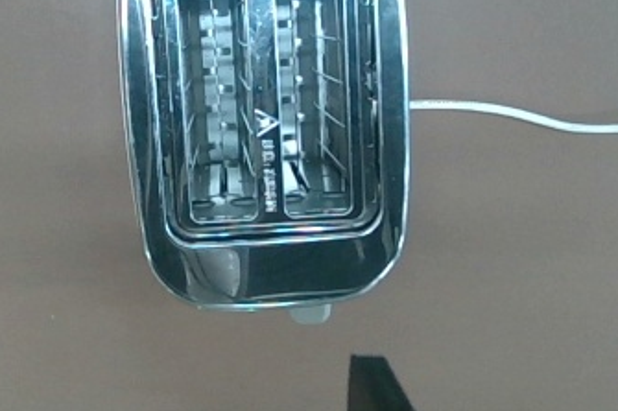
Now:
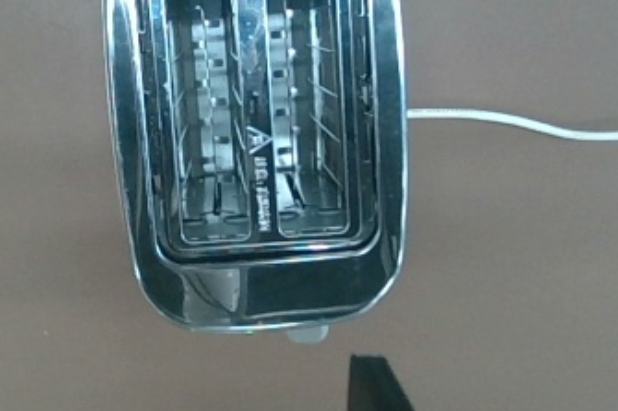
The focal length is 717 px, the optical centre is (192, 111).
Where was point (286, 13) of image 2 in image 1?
[293, 4]
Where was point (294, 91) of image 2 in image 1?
[299, 79]
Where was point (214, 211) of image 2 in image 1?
[221, 194]
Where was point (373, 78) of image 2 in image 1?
[377, 64]
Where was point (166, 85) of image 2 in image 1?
[178, 70]
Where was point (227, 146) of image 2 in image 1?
[234, 133]
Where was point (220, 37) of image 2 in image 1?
[227, 27]
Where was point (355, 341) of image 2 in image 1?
[356, 329]
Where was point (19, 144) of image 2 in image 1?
[29, 131]
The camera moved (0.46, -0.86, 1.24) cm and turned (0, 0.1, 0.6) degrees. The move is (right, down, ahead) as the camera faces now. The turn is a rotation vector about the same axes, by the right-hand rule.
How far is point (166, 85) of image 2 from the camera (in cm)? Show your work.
Match in image 1: (178, 70)
Lens distortion: small
With the camera's turn undone = (178, 70) rotated by (0, -0.1, -0.6) degrees = (176, 70)
Disparity in y = 70 − 85 = -15 px
Pixels from centre = 70 − 111 = -41 px
Depth = (focal length × move down − pixels from centre × move ahead) / disparity = (717 × (-0.86) − (-41) × 1.24) / (-15) = (-616.62 − (-50.84)) / (-15) = -565.78 / (-15) = 37.7 cm
